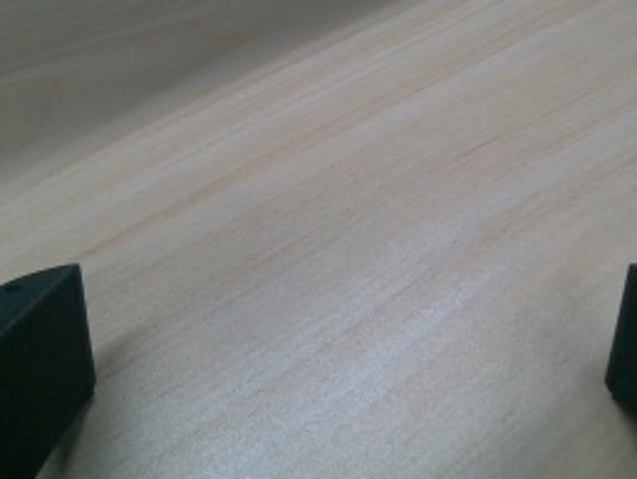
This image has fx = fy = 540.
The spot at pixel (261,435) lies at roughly 12 cm from the camera.
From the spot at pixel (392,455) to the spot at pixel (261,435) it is 3 cm.
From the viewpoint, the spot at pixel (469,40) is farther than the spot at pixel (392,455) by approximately 10 cm.
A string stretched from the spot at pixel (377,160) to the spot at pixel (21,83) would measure 15 cm.
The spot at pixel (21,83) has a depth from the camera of 21 cm.
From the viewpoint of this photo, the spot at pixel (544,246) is 16 cm away.
